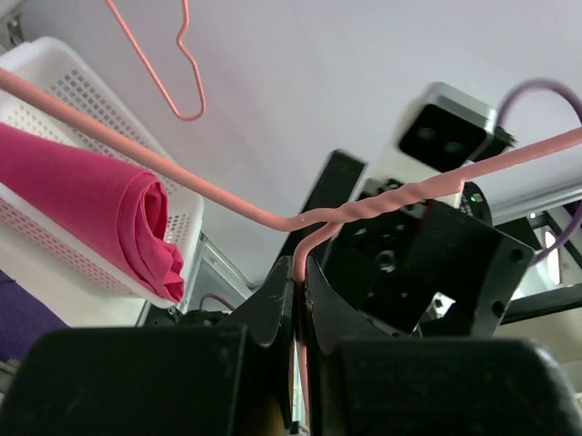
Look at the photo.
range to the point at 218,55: 0.54 m
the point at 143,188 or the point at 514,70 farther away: the point at 514,70
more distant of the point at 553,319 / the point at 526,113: the point at 553,319
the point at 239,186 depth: 0.72 m
